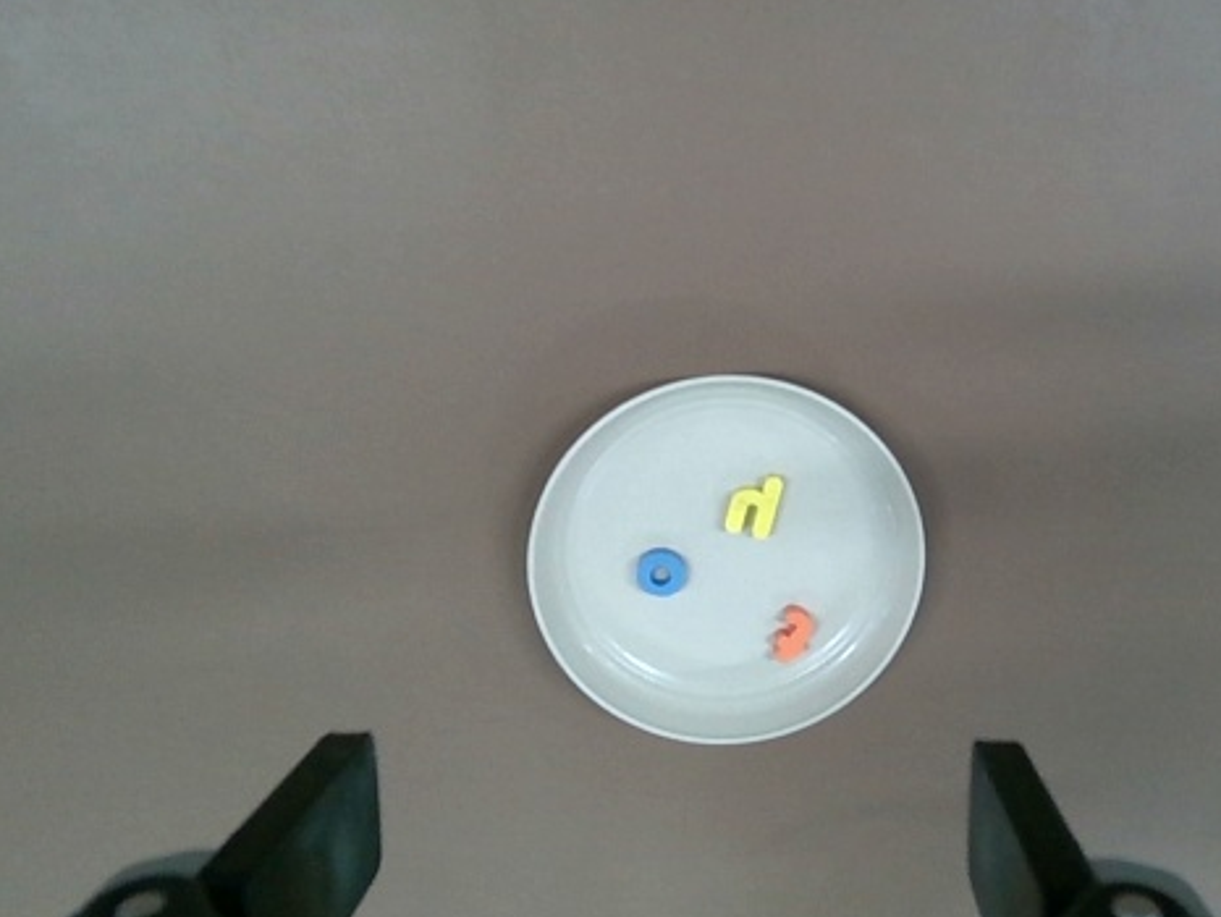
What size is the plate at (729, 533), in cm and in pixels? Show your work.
Physical size ≈ 19.8 cm
Opposite edges: (527, 559), (923, 559)
Size in the image = 923 - 527 = 396 px
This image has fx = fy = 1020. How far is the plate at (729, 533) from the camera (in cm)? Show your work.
Depth = focal length × physical size / size in the image = 1020 × 19.8 / 396 = 51.0 cm
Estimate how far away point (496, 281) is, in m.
0.49
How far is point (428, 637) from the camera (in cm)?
53.0
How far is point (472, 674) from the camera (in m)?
0.54
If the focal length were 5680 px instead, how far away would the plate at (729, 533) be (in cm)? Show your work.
Depth = focal length × physical size / size in the image = 5680 × 19.8 / 396 = 284.0 cm
